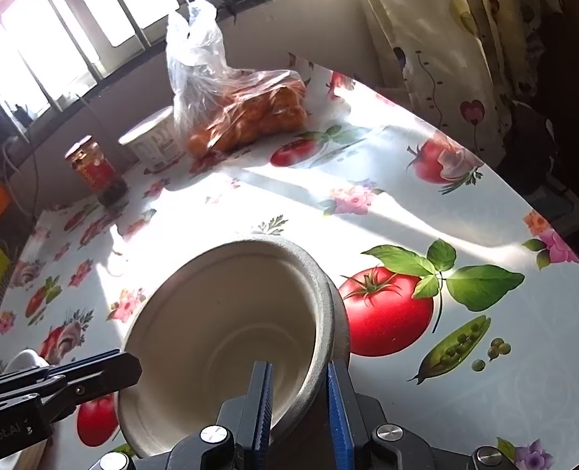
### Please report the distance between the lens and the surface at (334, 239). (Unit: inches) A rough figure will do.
10

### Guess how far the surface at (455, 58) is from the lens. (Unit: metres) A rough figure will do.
0.42

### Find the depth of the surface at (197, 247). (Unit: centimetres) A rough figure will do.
33

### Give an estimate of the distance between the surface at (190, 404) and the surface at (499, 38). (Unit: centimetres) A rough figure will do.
97

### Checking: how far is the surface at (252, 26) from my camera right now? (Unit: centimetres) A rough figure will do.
63

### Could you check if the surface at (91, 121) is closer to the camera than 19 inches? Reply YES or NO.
NO

